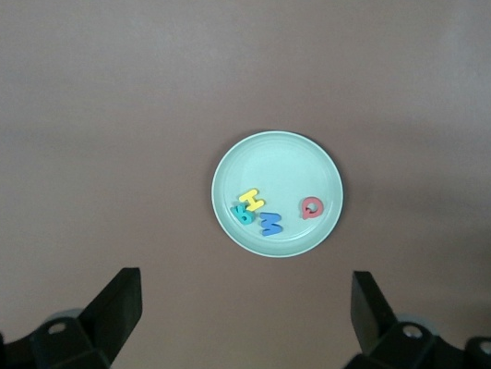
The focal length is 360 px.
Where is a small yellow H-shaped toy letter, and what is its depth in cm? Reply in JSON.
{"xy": [255, 204], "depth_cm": 56.5}
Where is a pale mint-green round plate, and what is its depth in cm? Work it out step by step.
Position in the image: (280, 164)
Edges: (211, 194), (342, 194)
Span in pixels = 342 - 211 = 131 px
Real span: about 20.0 cm
Distance from the camera = focal length * real span / span in pixels = 360 * 20.0 / 131 = 55.0 cm
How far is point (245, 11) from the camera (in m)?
0.520
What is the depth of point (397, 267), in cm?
58.1
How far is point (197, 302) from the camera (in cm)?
61.7
